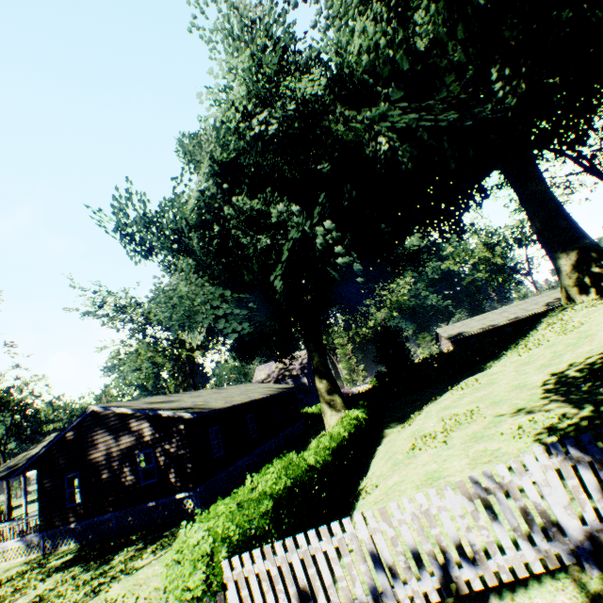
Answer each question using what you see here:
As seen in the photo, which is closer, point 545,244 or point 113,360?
point 545,244

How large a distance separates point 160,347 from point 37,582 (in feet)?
119

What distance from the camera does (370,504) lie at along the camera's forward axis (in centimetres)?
818

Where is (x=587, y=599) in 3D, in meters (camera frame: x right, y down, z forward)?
(3.35, 3.49, 3.53)

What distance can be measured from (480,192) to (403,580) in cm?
3108

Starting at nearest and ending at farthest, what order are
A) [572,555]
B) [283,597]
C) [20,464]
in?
[572,555] → [283,597] → [20,464]

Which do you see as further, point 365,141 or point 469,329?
point 469,329

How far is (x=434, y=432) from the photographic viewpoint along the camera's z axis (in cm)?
987

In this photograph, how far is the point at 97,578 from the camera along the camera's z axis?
420 inches

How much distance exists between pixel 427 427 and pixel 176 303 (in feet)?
60.8

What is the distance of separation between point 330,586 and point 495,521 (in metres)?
2.51

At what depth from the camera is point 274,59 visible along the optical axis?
13555mm

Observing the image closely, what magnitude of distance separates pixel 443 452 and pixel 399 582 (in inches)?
197

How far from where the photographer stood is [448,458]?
8.00m

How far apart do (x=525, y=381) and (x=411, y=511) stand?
9.34 m

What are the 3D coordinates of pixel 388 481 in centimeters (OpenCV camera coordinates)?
(252, 522, 872)

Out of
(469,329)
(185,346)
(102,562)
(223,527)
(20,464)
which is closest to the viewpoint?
(223,527)

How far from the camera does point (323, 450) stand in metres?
11.0

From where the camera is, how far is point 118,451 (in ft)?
54.1

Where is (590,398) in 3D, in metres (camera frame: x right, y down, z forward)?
(7.34, 2.46, 7.67)

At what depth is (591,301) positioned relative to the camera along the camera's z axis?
14.8 metres

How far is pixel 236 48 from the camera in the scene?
13.1 meters

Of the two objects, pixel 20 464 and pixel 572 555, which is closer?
pixel 572 555
